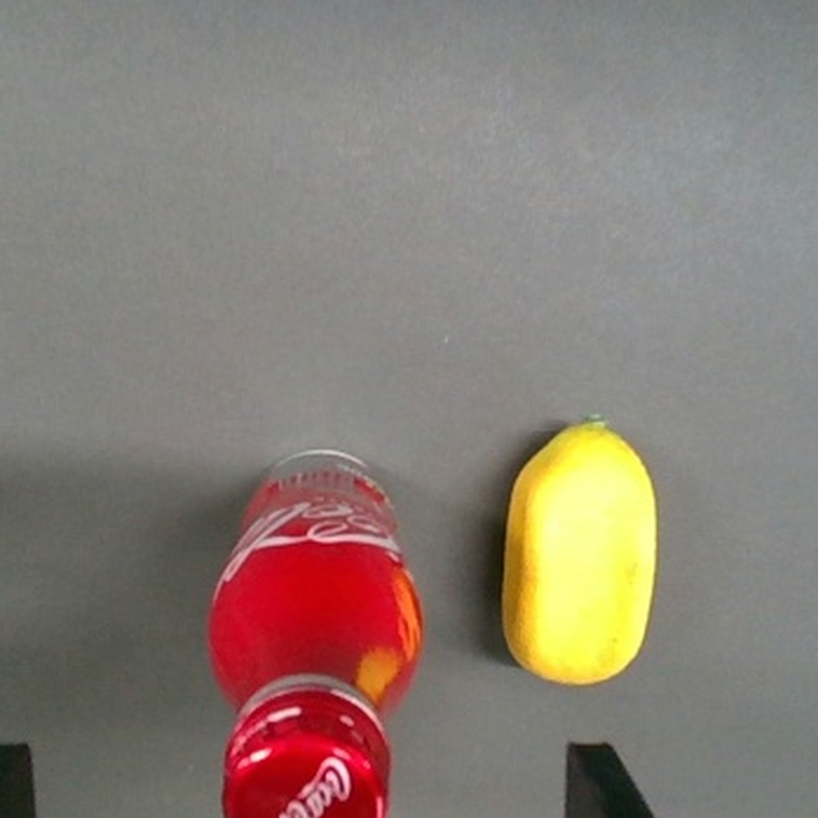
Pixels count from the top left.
The gripper's remaining advance to be level with the coke bottle is 2.5 cm.
You point straight at the lemon after moving 8.0 cm right and 0.7 cm up.
Measured along the approach axis, the fingertips are short of the lemon by 12.3 cm.
As shown by the wrist cam, the gripper reaches the coke bottle in aim by moving up.
